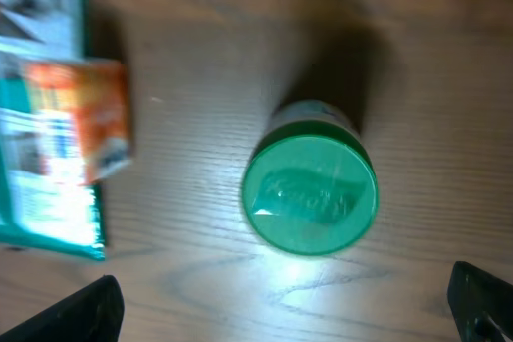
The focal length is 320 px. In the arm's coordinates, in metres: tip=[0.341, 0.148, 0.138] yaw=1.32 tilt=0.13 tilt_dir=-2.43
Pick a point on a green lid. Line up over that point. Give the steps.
Green lid: pixel (310, 183)
Spot straight below the gripper: (291, 205)
Error right in the image ~ 0.008 m
Error up in the image ~ 0.011 m
Image right, in the arm's axes = (cos(yaw), sin(yaw)) = (cos(1.32), sin(1.32)) = (0.248, 0.969)
Image up, in the arm's axes = (-sin(yaw), cos(yaw)) = (-0.969, 0.248)
Move = error right * image right + error up * image up = 0.008 * (0.248, 0.969) + 0.011 * (-0.969, 0.248) = (-0.009, 0.010) m
Goal = tip + move = (0.341, 0.148) + (-0.009, 0.010) = (0.332, 0.158) m
Length of the move = sqrt((-0.009)**2 + 0.010**2) = 0.013 m
Lined up to begin with (within 0.02 m)? 0.013 < 0.02, so yes
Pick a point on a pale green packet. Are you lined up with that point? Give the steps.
Pale green packet: pixel (24, 210)
Spot straight below the gripper: (291, 205)
Error right in the image ~ -0.219 m
Error up in the image ~ -0.049 m
Image right, in the arm's axes = (cos(yaw), sin(yaw)) = (cos(1.32), sin(1.32)) = (0.248, 0.969)
Image up, in the arm's axes = (-sin(yaw), cos(yaw)) = (-0.969, 0.248)
Move = error right * image right + error up * image up = -0.219 * (0.248, 0.969) + (-0.049) * (-0.969, 0.248) = (-0.007, -0.224) m
Goal = tip + move = (0.341, 0.148) + (-0.007, -0.224) = (0.334, -0.076) m
Length of the move = sqrt((-0.007)**2 + (-0.224)**2) = 0.224 m
Lined up (within 0.02 m)? 0.224 >= 0.02, so no
